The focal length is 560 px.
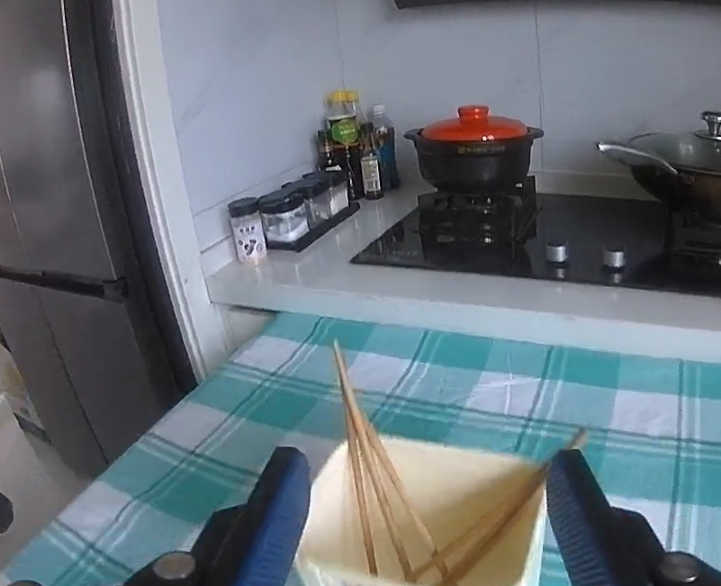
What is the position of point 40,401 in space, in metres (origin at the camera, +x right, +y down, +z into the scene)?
(-1.068, 0.344, 1.589)

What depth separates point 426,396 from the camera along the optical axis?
26.21 inches

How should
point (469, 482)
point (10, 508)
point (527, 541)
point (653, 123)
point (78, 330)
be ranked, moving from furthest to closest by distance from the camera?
point (78, 330)
point (653, 123)
point (469, 482)
point (527, 541)
point (10, 508)

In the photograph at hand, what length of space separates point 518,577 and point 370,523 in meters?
0.153

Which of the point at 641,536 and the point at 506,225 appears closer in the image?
the point at 641,536

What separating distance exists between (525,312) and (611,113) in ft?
2.067

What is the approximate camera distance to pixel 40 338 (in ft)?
4.451

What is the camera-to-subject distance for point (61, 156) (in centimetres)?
96.4

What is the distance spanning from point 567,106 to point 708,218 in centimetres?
47.4

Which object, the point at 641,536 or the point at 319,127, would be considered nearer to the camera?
the point at 641,536

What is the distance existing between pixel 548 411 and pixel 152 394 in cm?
85.6

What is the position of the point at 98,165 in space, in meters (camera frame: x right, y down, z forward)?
(-0.480, -0.232, 0.909)

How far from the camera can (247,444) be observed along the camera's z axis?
2.076ft

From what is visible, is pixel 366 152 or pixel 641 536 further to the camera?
pixel 366 152

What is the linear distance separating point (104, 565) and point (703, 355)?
2.444 feet

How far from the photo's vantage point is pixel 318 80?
1.223 meters

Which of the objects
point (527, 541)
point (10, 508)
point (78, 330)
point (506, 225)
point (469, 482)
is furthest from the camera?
point (78, 330)

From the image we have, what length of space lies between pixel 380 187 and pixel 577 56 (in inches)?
21.23

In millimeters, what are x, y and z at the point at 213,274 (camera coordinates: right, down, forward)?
(-268, -35, 987)

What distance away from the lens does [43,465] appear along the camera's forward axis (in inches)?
73.17

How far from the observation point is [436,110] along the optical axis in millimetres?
1249

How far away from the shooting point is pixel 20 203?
44.74 inches

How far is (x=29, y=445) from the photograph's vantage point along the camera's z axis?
199.1 cm
